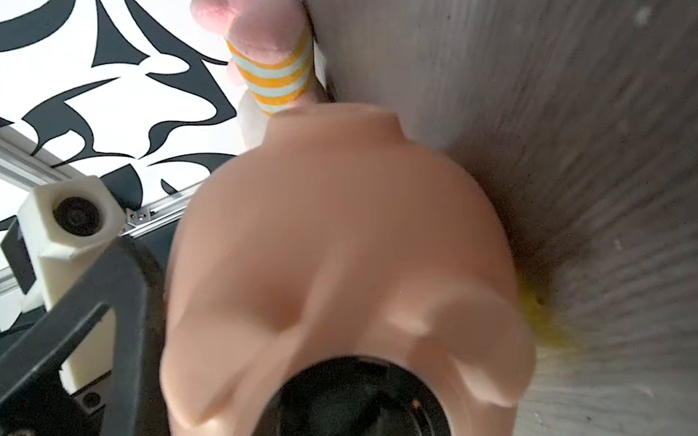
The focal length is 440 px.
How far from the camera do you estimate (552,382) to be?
0.15 metres

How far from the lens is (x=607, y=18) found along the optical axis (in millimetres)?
59

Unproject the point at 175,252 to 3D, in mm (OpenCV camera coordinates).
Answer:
(-41, 7, 106)

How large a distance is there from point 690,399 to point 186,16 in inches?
21.48

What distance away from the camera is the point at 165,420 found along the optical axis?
106mm

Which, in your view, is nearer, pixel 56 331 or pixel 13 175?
pixel 56 331

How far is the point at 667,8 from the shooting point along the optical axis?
0.05 meters

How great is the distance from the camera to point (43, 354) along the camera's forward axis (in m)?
0.12

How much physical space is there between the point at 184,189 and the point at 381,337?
2.596 feet

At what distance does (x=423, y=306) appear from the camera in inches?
3.56

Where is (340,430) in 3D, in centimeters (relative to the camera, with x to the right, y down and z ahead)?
(-0.2, 3.9, 9.3)

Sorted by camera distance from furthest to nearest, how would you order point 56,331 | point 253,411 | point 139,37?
point 139,37
point 56,331
point 253,411

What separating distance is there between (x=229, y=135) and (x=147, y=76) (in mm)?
193

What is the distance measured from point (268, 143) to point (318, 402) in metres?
0.06

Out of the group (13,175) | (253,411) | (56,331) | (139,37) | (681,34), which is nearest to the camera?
(681,34)

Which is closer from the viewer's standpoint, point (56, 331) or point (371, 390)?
point (371, 390)

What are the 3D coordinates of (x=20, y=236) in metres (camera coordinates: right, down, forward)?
(-0.135, 0.006, 0.184)

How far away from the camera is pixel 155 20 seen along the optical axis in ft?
1.59

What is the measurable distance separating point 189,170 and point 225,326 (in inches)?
28.76

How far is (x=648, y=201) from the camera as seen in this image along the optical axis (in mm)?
68

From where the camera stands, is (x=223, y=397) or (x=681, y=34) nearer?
(x=681, y=34)

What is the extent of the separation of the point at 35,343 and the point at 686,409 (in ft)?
0.47

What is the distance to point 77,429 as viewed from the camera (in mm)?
129
